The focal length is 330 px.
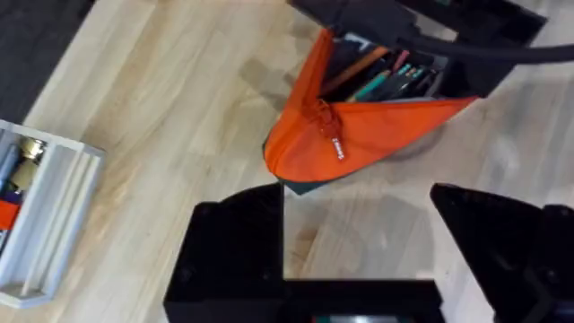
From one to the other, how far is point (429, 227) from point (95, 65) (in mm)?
464

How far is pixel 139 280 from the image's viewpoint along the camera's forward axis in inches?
14.66

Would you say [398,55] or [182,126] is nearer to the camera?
[398,55]

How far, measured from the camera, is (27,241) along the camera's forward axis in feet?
1.206

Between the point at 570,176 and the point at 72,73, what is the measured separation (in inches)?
24.13

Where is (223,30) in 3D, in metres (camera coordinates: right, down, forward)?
(-0.079, -0.175, 0.428)

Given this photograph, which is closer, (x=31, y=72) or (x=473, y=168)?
(x=473, y=168)

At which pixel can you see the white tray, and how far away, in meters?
(41,215), 0.376 meters

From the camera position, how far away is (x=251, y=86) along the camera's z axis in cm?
40.7

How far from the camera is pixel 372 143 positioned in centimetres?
32.3

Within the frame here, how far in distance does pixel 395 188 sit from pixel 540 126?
17.4 cm

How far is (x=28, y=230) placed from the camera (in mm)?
365

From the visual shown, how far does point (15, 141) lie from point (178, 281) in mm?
401

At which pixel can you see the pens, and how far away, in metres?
(385, 76), 0.353 metres

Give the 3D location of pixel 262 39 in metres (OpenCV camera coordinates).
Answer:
(-0.028, -0.161, 0.419)

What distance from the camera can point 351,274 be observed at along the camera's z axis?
0.351m

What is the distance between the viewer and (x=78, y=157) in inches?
15.54

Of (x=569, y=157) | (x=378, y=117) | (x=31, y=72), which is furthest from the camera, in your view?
(x=31, y=72)

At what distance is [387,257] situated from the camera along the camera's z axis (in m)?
0.350
